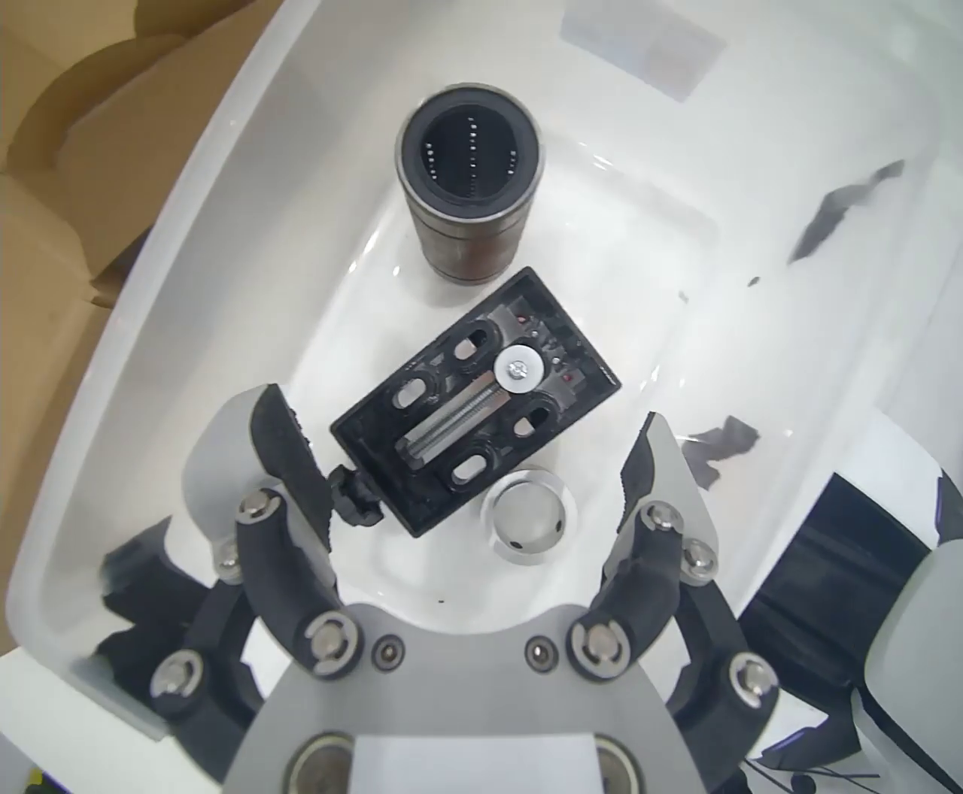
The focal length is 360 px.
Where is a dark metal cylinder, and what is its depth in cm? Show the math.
Location: (469, 153)
Endpoints: (408, 203), (543, 159)
Size in the image = sqrt((543 - 408)**2 + (203 - 159)**2) = 142 px
Actual size ~ 4.8 cm
Distance from the camera = focal length * actual size / size in the image = 360 * 4.8 / 142 = 12.2 cm
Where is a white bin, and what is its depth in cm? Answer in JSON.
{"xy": [670, 213], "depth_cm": 19.1}
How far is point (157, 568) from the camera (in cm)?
14.6
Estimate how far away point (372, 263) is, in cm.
18.8
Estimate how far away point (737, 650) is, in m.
0.069
